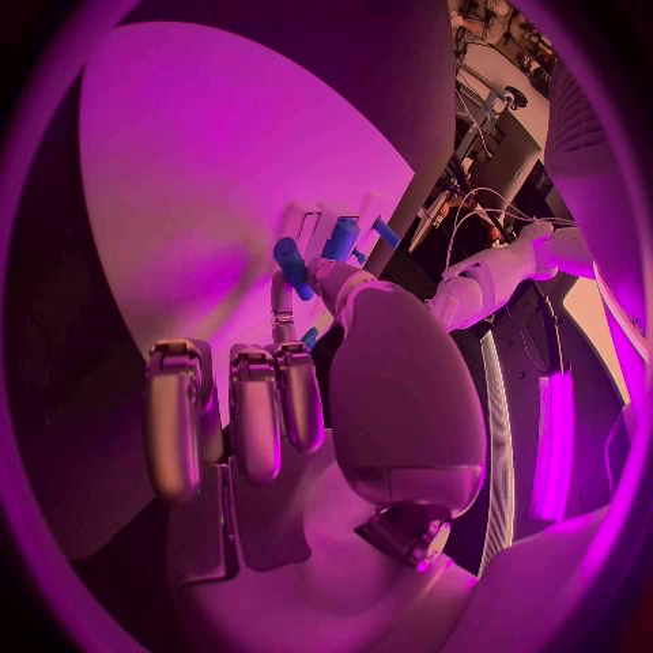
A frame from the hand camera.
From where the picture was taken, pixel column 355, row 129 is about 4.1 in away.
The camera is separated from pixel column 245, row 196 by 3.2 in.
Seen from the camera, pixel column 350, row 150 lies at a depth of 4.5 in.
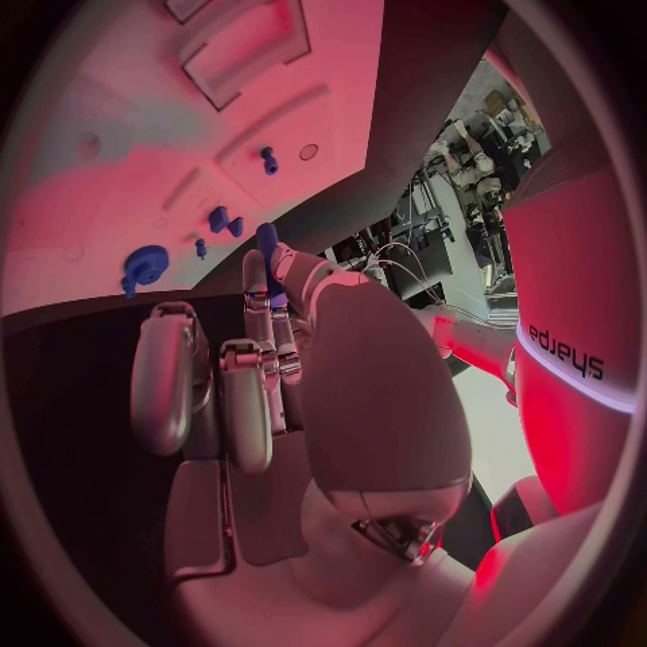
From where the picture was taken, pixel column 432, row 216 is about 45.3 in away.
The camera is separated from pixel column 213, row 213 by 6.9 in.
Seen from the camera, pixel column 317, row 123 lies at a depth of 5.2 in.
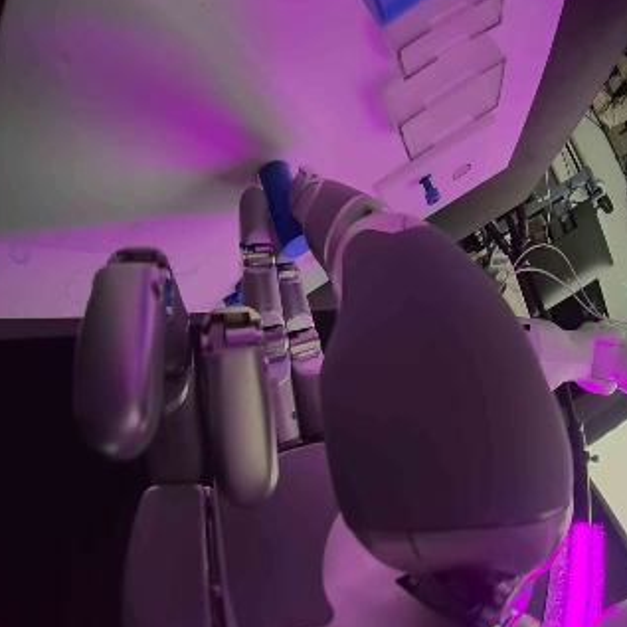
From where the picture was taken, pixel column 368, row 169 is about 7.0 in away.
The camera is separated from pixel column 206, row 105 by 3.6 in.
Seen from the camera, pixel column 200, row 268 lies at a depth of 8.1 in.
